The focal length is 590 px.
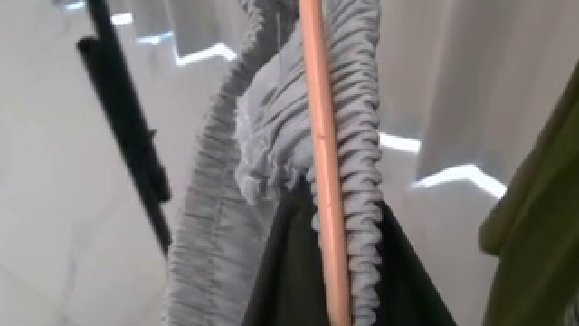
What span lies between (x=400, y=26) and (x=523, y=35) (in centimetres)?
26.6

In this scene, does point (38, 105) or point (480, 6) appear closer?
point (480, 6)

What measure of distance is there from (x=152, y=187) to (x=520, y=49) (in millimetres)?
753

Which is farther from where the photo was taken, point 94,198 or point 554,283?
point 94,198

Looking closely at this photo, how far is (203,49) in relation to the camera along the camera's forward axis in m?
1.770

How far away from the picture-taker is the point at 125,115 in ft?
2.379

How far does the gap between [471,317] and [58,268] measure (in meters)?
0.930

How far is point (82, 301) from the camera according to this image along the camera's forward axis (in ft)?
4.176

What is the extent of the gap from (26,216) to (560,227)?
129.9 cm

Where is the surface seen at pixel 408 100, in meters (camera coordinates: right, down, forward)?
(0.284, -0.146, 1.422)

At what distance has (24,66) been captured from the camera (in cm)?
178.7

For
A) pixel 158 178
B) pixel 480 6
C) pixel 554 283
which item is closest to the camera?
pixel 554 283

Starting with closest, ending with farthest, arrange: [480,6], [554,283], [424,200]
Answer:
[554,283] < [480,6] < [424,200]

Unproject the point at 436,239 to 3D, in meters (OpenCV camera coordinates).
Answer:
(0.341, 0.179, 1.345)

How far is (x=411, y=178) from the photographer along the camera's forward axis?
1.455m

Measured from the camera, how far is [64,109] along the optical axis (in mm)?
1663

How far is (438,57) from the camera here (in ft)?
4.124

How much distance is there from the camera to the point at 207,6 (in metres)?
1.665

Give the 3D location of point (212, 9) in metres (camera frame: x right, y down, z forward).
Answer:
(-0.213, -0.420, 1.668)

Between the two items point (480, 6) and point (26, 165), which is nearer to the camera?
point (480, 6)

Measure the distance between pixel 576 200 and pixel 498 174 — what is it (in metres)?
0.994

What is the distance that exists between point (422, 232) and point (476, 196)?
6.71 inches

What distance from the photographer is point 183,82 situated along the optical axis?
5.646ft
